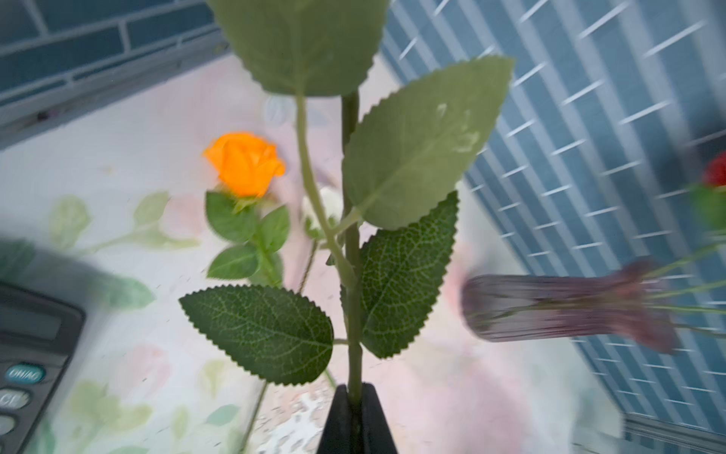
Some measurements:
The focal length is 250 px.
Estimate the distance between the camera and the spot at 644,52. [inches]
12.1 inches
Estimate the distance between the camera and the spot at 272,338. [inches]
3.2 inches
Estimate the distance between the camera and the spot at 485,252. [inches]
19.8 inches
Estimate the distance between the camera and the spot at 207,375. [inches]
9.4 inches
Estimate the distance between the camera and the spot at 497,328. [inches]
15.4 inches
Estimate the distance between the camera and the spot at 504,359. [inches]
18.5 inches
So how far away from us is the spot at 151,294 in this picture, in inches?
9.0 inches
